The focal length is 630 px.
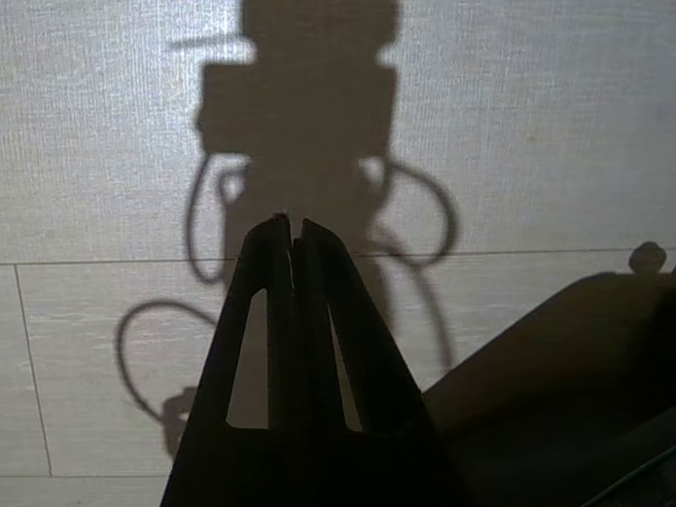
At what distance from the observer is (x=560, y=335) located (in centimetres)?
52.7

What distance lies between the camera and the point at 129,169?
435 millimetres

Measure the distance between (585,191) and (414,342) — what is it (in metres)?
0.164

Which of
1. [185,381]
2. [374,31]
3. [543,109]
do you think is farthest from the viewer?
[185,381]

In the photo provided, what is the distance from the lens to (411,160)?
0.462 meters

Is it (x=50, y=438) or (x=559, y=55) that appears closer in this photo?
(x=559, y=55)

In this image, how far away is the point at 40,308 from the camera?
46.0cm

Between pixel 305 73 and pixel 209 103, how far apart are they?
0.223ft

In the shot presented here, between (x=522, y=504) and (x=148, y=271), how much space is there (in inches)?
11.41

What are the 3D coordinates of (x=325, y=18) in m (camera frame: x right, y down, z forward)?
(-0.010, -0.153, 0.421)

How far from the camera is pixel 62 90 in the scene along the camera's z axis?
41.0 cm

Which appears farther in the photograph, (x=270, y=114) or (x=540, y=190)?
(x=540, y=190)

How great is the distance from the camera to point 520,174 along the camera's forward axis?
1.564ft

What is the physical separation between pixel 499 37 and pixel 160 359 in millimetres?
336

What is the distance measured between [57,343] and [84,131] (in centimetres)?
17.0

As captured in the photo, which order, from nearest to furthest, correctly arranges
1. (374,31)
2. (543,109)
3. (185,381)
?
(374,31) → (543,109) → (185,381)

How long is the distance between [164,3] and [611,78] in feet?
0.991

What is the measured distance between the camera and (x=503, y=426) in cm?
52.8

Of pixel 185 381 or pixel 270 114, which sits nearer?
pixel 270 114

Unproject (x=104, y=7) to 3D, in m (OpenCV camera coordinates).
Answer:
(-0.152, -0.161, 0.397)

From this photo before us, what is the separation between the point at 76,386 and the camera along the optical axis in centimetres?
48.7

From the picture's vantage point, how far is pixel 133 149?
0.430 m

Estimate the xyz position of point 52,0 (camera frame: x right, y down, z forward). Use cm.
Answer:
(-18.6, -16.5, 39.1)
